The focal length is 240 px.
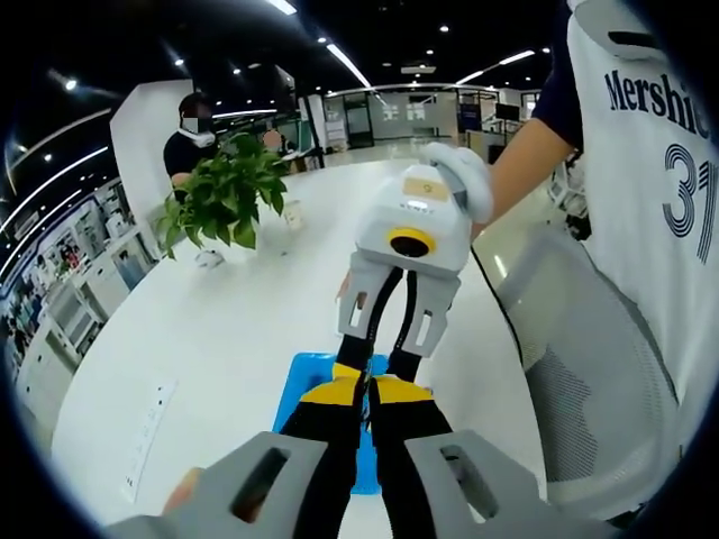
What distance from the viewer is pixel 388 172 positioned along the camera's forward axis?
1.22 meters

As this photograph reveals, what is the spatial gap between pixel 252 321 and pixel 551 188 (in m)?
2.38

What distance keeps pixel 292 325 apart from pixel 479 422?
33.5 centimetres

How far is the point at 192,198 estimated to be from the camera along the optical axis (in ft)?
1.44

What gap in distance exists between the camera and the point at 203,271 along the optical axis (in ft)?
2.04

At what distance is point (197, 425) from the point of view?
0.24 metres

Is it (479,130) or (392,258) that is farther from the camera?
(479,130)

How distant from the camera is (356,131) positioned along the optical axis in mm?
5303

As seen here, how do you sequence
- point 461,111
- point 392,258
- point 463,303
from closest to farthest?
point 392,258
point 463,303
point 461,111

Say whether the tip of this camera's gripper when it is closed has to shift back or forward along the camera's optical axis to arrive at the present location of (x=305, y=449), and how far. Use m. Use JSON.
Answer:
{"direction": "back", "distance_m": 0.065}

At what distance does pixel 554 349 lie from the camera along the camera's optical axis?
0.26 meters

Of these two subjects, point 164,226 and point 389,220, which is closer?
point 389,220

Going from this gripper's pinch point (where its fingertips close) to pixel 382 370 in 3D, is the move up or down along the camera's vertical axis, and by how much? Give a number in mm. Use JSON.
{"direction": "down", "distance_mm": 61}

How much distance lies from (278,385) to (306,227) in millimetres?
542

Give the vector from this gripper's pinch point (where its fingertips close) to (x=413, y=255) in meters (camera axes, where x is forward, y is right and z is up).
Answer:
(0.023, 0.026, 0.068)

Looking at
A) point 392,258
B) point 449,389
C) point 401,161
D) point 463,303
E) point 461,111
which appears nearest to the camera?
point 392,258

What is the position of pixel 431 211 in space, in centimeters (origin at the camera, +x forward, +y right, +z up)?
(11.7, 3.5, 3.1)

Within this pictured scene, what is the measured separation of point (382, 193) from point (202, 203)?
0.50 metres

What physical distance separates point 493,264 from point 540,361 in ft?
5.22

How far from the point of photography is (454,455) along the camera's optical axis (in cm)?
4.9

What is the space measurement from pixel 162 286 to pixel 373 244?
2.690ft

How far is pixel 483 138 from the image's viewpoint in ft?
12.94

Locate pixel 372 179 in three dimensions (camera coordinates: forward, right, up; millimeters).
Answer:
(1141, 45, 468)

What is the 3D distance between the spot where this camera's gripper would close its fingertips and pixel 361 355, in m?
0.04

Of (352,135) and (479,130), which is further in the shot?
(352,135)

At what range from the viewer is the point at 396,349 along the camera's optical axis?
0.16 metres

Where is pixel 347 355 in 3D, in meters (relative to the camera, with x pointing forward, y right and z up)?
(0.161, -0.011, -0.060)
